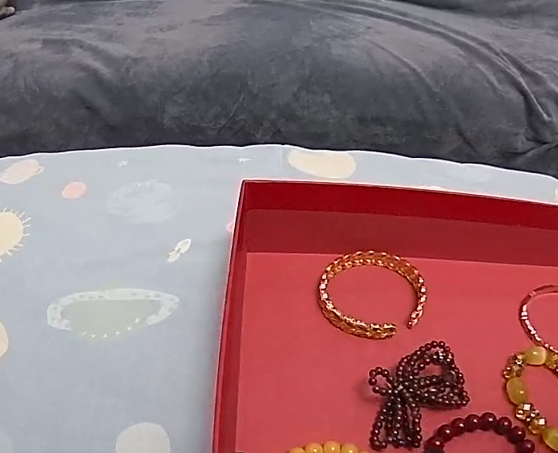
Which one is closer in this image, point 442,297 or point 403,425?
point 403,425

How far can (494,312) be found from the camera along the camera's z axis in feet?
0.829

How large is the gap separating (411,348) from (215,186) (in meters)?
0.178

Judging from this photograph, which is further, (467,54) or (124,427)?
(467,54)

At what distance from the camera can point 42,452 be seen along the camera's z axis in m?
0.184

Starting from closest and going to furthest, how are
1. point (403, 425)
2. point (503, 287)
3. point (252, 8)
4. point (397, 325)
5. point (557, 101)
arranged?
point (403, 425) < point (397, 325) < point (503, 287) < point (557, 101) < point (252, 8)

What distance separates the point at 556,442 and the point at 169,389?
0.182 meters

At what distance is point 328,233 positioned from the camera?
274 mm

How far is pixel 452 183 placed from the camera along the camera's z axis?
1.175 ft

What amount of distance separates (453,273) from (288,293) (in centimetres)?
9.9

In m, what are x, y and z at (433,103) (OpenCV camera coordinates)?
(0.241, -0.206, 0.758)

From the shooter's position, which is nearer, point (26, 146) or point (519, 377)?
point (519, 377)

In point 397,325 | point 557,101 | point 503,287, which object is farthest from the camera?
point 557,101

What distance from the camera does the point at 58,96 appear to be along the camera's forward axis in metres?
0.738

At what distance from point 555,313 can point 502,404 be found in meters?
0.081

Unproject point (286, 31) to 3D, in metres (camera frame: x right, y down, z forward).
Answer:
(0.005, -0.328, 0.782)

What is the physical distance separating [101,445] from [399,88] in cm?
69.7

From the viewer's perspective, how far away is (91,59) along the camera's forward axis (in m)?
0.751

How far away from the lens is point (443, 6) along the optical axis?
100.3 centimetres

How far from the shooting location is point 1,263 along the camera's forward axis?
280 mm

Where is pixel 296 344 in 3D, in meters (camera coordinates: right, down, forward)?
(0.008, 0.057, 0.233)

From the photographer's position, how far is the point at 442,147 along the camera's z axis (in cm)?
79.2

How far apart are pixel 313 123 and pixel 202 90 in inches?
7.14
